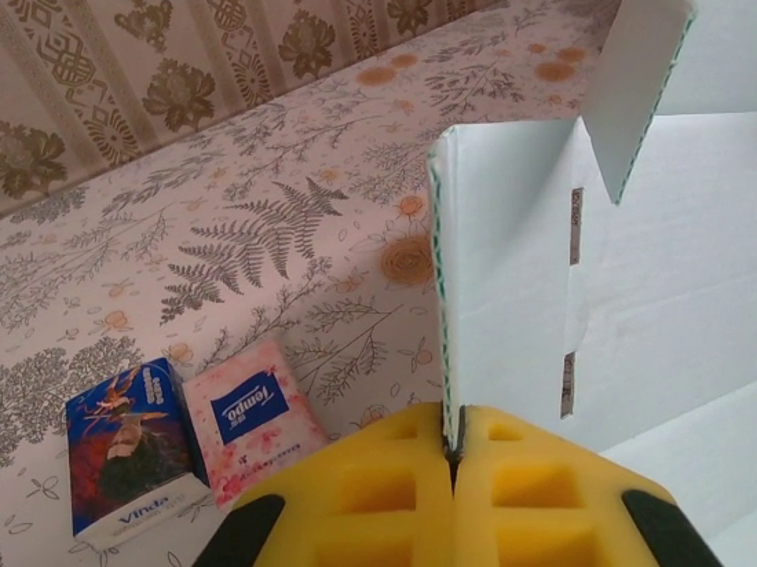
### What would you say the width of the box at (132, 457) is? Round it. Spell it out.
five centimetres

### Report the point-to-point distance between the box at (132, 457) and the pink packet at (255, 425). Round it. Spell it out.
six centimetres

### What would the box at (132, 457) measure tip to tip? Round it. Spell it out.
eight centimetres

